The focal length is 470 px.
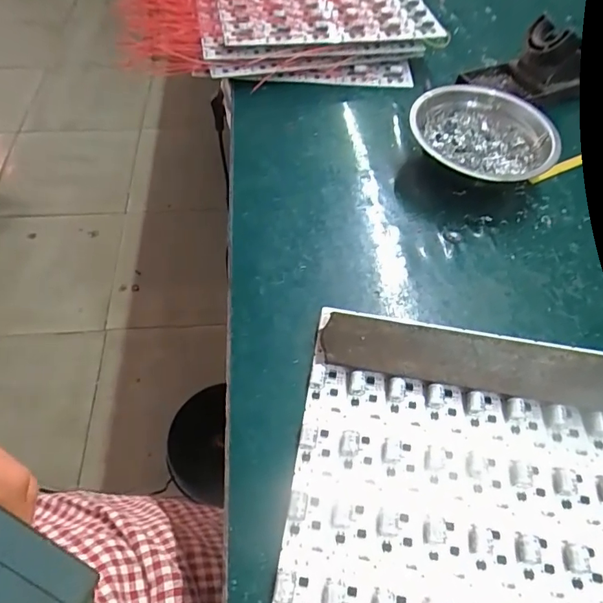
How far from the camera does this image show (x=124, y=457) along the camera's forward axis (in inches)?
39.89

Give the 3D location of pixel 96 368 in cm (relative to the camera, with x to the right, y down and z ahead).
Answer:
(-48.4, 15.8, 110.6)

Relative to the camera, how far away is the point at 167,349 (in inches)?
43.92

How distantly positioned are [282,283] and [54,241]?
121.6cm

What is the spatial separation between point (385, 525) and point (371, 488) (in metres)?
0.024

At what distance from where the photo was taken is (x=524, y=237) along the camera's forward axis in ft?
1.266

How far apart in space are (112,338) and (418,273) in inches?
38.33

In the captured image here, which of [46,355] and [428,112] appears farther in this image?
[46,355]

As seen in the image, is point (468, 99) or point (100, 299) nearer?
point (468, 99)

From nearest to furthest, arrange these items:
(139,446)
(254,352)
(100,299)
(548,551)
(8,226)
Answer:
(548,551) → (254,352) → (139,446) → (100,299) → (8,226)

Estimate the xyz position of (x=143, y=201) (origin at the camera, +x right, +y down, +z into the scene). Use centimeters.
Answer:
(-47.2, -29.8, 139.6)

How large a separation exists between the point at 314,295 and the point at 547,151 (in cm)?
24.8

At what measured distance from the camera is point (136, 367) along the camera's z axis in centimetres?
109.1

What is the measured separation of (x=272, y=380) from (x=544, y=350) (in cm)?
17.4

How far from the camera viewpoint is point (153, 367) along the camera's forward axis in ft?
3.570

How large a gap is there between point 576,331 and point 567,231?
9.8 cm

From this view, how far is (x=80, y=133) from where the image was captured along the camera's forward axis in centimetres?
154.2

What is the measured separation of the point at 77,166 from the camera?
1.599 metres

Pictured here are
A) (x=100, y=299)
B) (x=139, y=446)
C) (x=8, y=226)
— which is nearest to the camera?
(x=139, y=446)

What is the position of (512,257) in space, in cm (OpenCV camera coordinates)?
(16.8, -3.5, 37.4)

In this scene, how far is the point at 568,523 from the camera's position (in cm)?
26.5

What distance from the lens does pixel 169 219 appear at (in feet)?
4.428
